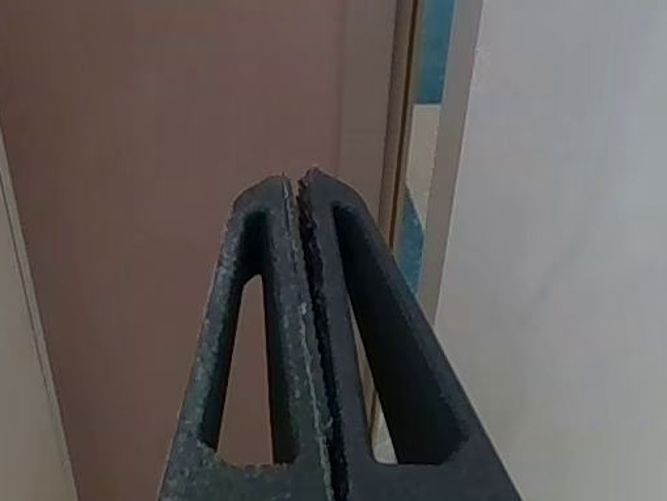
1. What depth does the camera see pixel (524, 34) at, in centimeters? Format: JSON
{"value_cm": 51.4}
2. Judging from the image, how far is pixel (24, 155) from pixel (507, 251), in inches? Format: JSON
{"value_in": 15.2}
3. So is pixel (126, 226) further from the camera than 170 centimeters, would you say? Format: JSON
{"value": false}
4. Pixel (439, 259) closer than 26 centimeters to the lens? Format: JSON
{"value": false}
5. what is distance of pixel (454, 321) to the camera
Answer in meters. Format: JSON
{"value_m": 0.640}
